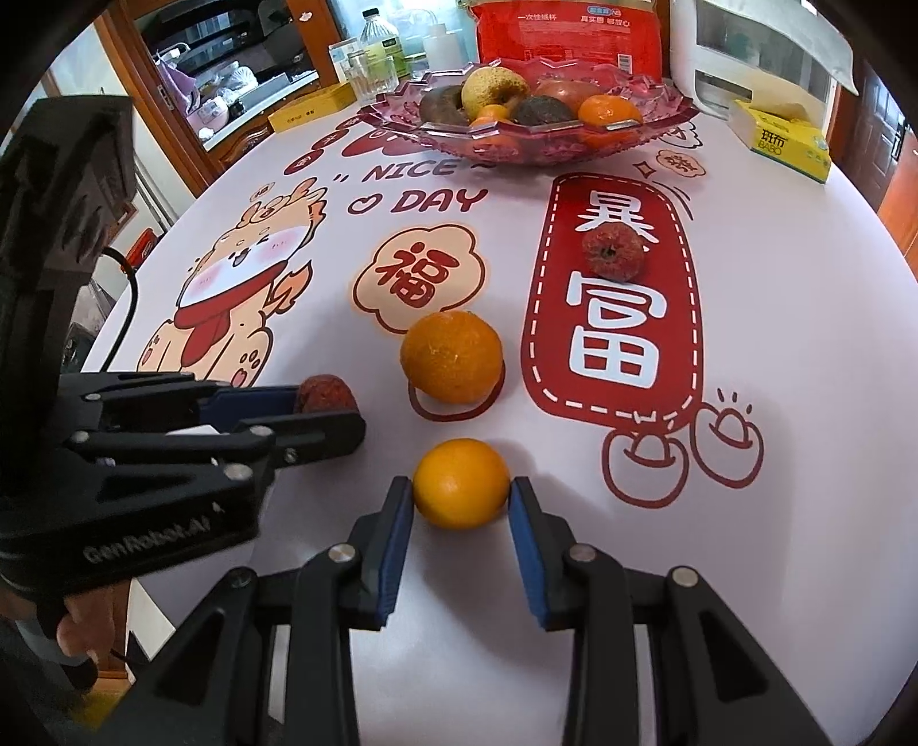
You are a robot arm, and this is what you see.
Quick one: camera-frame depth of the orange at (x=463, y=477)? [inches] 4
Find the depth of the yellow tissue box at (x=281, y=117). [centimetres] 48
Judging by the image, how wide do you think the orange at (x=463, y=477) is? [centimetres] 3
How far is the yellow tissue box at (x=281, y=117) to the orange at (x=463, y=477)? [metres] 0.79
